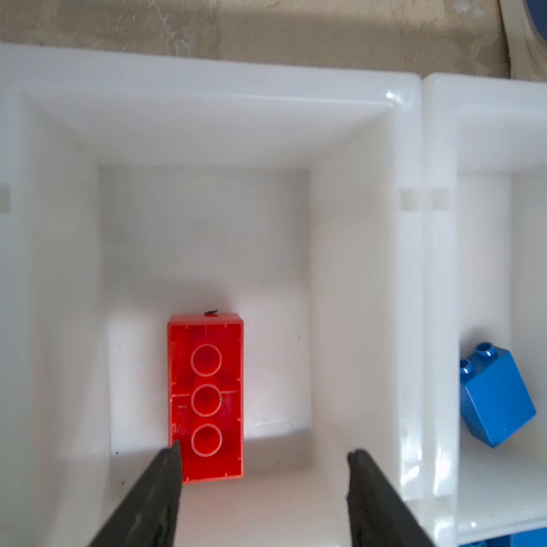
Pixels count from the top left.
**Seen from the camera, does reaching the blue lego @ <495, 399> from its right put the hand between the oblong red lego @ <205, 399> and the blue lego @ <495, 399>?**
no

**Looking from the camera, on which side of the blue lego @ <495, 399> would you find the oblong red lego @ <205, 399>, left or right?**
left

